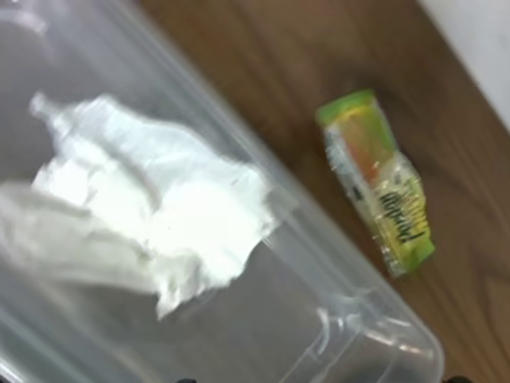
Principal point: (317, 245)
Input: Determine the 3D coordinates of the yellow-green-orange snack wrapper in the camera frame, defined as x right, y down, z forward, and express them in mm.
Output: 40, -54, 316
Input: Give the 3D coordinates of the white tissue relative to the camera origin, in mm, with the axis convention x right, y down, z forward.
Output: -93, -14, 231
